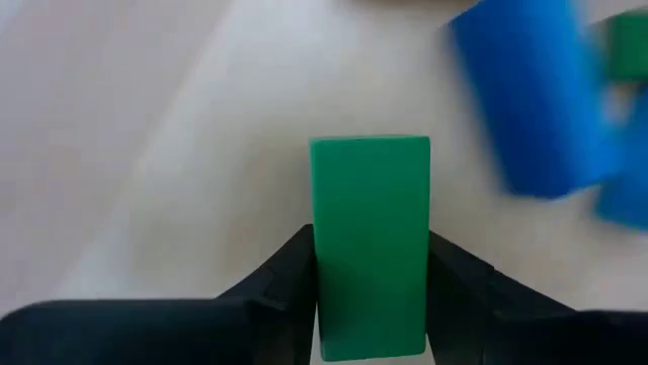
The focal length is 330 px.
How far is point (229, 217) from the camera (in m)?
0.113
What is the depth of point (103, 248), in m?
0.106
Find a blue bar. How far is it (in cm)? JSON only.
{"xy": [532, 101], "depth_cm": 11.0}
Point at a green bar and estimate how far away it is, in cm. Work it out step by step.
Location: (370, 223)
Endpoints: (315, 248), (428, 248)
Size in the image = 428 - 315 = 113 px
Actual size ~ 2.9 cm
Depth = focal length * actual size / size in the image = 330 * 2.9 / 113 = 8.5 cm
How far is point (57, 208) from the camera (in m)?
0.102
